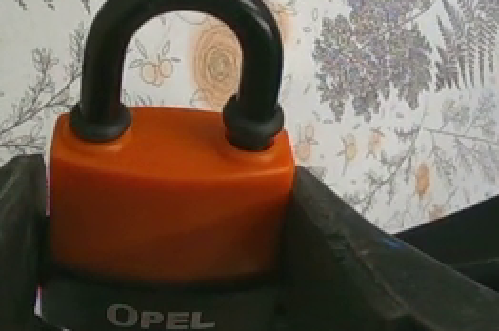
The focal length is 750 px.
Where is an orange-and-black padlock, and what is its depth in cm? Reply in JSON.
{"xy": [168, 196], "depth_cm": 12.2}
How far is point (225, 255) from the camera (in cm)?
12.7
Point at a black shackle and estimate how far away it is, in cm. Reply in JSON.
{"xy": [252, 115], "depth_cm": 12.2}
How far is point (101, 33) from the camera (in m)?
0.12
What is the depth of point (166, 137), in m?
0.13
